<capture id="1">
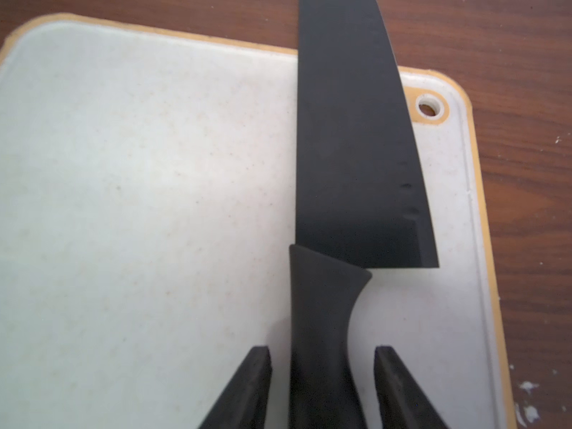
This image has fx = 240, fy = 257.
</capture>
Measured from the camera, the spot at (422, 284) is 11.0cm away.
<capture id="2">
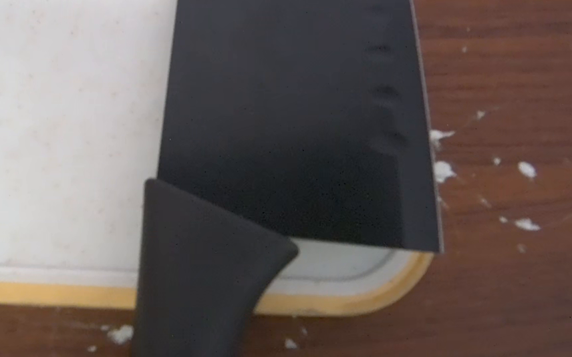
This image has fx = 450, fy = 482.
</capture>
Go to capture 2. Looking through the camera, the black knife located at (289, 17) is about 13.0cm away.
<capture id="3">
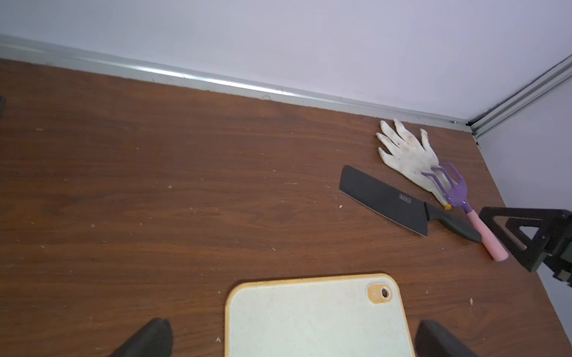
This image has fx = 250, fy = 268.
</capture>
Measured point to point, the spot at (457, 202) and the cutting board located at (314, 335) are 38.6cm apart.
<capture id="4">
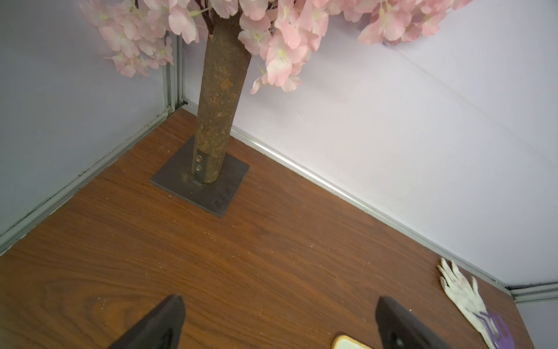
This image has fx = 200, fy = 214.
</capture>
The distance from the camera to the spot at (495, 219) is 49.6cm.
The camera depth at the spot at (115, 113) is 37.1cm.
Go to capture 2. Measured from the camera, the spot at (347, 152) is 12.3cm away.
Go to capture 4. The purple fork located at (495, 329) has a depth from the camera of 48.4cm.
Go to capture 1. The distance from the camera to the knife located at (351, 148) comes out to 12.9cm.
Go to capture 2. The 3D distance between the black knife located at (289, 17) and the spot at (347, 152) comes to 3.9cm.
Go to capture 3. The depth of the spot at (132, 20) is 35.8cm.
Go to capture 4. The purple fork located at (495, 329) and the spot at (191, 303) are 72.0cm apart.
